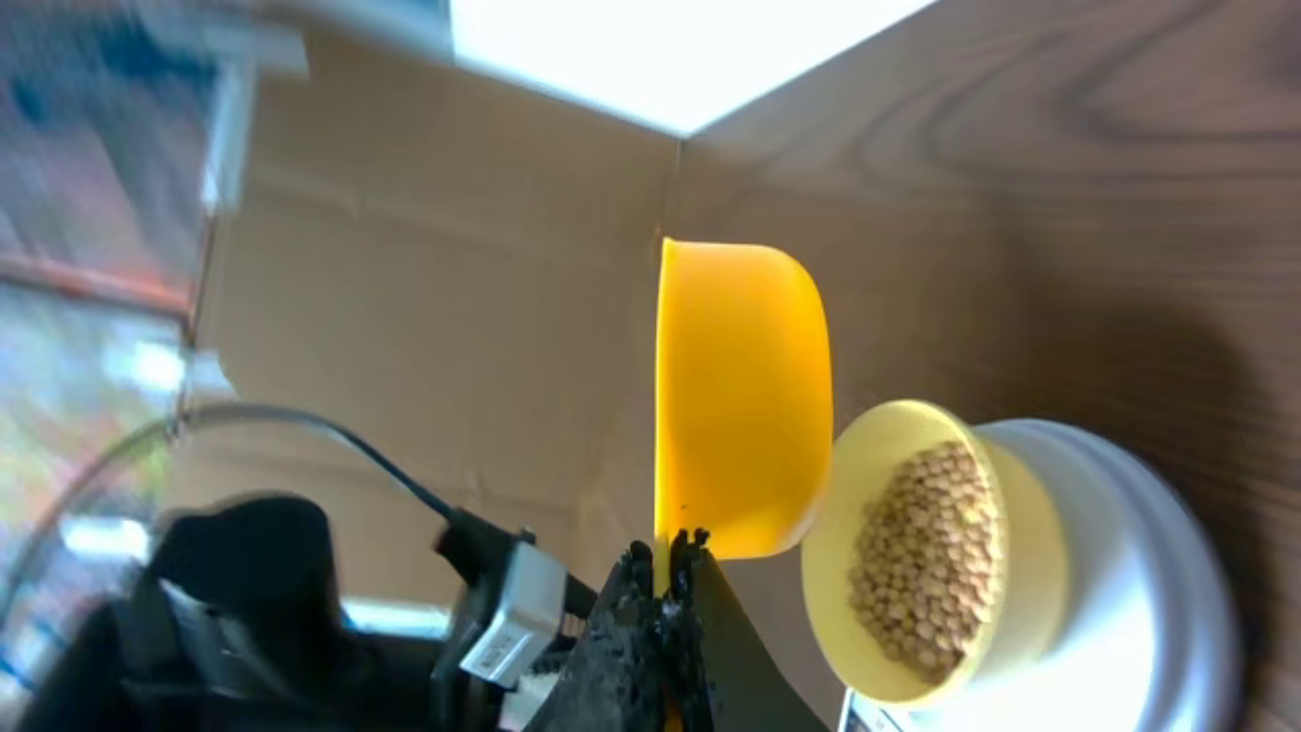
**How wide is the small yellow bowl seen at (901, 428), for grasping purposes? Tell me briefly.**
Approximately 0.111 meters.

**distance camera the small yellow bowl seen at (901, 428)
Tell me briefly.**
It's roughly 0.287 meters from the lens.

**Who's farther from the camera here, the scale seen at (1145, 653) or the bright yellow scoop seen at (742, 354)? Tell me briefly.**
That would be the scale.

